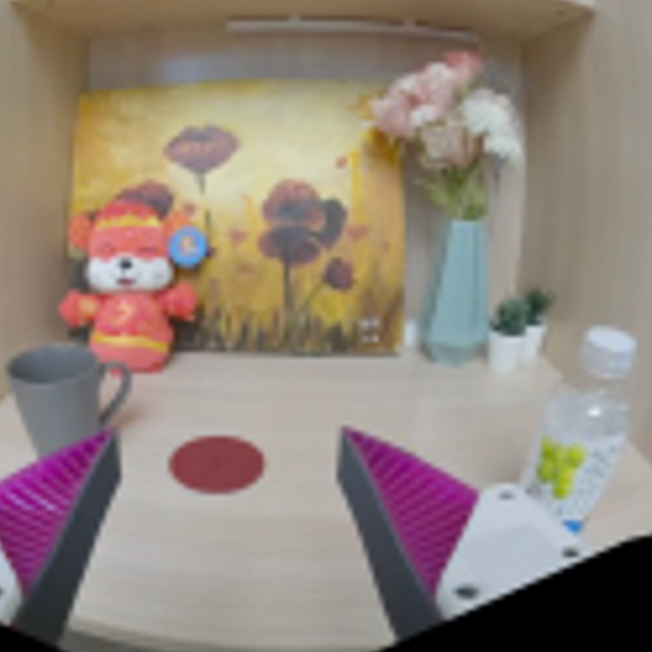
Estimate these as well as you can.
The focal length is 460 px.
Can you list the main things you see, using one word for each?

Mug, toy, painting, vase, flowers, plants, bottle, coaster, gripper

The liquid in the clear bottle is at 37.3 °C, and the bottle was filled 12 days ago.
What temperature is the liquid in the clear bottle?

37.3 °C

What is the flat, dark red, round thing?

It looks like a round coaster or mat lying on the tabletop.

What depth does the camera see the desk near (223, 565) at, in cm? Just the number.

29.9

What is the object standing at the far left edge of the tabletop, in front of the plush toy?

It is a grey mug with a handle.

